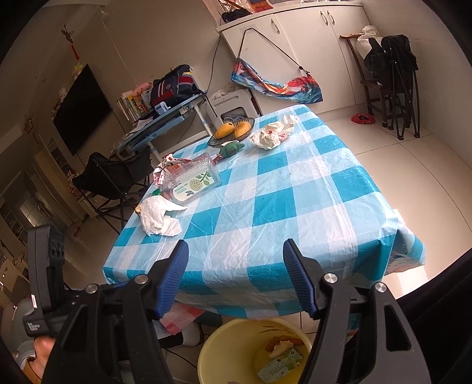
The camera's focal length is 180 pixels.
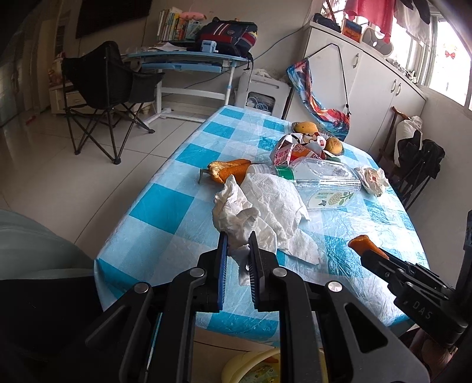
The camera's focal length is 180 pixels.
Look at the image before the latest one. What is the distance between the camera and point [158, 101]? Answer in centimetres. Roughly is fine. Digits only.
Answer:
104
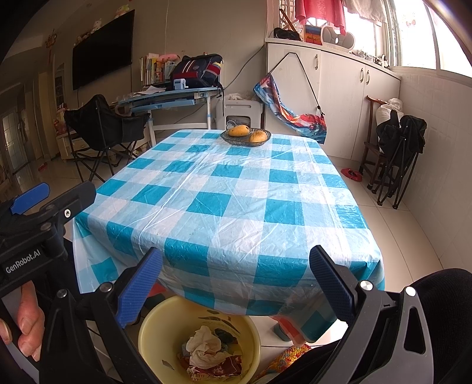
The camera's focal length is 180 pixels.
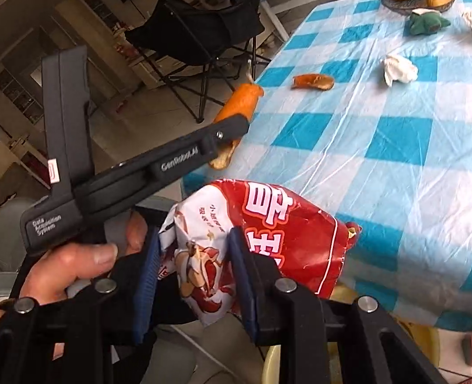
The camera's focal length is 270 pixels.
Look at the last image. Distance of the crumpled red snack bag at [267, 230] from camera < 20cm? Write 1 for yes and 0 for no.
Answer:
1
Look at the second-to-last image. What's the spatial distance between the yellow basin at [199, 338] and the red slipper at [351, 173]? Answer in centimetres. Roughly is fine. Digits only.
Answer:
149
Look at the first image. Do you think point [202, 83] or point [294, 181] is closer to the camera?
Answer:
point [294, 181]
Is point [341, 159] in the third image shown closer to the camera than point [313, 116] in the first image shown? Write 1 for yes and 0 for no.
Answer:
0
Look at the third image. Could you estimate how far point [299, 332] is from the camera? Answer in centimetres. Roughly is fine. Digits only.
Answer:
27
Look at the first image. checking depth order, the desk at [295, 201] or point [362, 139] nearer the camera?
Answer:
desk at [295, 201]
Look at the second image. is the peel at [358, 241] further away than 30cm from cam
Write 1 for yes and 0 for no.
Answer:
0
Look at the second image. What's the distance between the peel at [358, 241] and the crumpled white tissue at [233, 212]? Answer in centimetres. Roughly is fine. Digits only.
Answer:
14
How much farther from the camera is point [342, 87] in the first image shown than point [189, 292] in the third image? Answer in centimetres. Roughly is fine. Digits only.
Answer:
75
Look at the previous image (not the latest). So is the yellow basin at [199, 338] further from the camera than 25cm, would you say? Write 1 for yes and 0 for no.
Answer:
1
